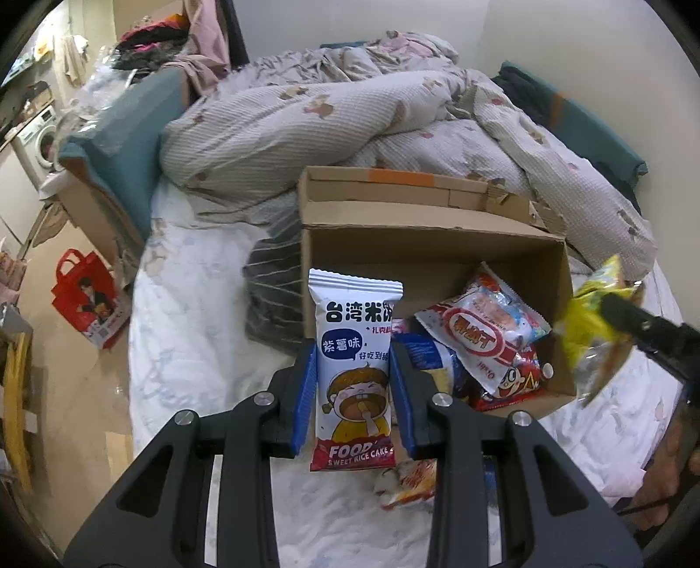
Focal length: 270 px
Query: How far from the camera would you say the cardboard box at (438, 249) is, in cm? Return JSON.
Result: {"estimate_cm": 26.0}
Query: Who's farther from the camera here, point (316, 259) or point (565, 171)? Return JSON.
Result: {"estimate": "point (565, 171)"}
Query: How far back from the lens is point (358, 213), in cm? Return JSON.
Result: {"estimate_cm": 24.4}
Query: nearer the camera? point (373, 388) or point (430, 60)
Return JSON.
Result: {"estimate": "point (373, 388)"}
Query: Check which of point (491, 123) and point (288, 127) is farther from the camera. Return JSON.
Result: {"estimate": "point (491, 123)"}
Query: what's the real distance point (288, 127) to the cardboard box at (438, 249)
Give it in cm. Return JSON.
Result: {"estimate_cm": 26.9}
